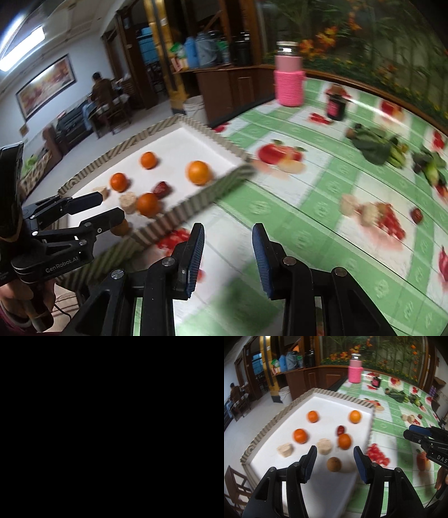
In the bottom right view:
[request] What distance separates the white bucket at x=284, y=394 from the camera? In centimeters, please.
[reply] 145.8 cm
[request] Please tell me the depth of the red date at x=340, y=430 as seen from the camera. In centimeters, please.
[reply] 18.9 cm
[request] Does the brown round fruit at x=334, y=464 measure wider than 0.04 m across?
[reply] No
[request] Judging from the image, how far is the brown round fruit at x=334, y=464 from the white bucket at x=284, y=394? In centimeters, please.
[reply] 183.4 cm
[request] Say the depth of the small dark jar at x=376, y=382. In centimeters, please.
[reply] 41.8 cm
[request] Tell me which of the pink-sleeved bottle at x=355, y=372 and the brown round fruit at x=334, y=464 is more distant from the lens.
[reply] The pink-sleeved bottle
